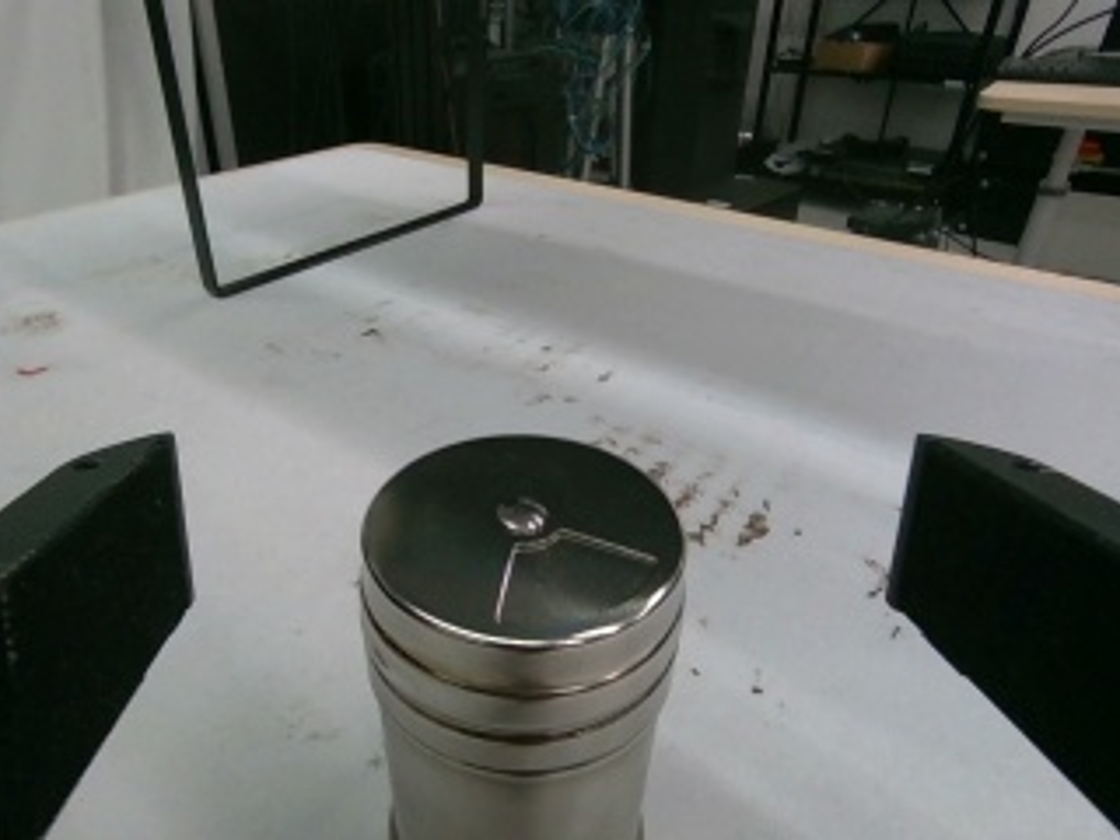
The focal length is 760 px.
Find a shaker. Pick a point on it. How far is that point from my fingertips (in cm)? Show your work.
Where the fingertips would meet: pixel (528, 462), depth ≈ 11.2 cm
Shaker: pixel (523, 645), depth ≈ 8.0 cm
Ahead = object depth - fingertip depth = 8.0 - 11.2 = -3.2 cm
Right of the fingertips ≈ -0.3 cm
Down from the fingertips ≈ 1.7 cm
Straight-line distance = √(ahead² + right² + down²) = √((-3.2)² + (-0.3)² + 1.7²) = 3.6 cm
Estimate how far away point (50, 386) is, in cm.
29.3
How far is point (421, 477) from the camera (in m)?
0.10
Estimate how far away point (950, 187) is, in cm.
243.5
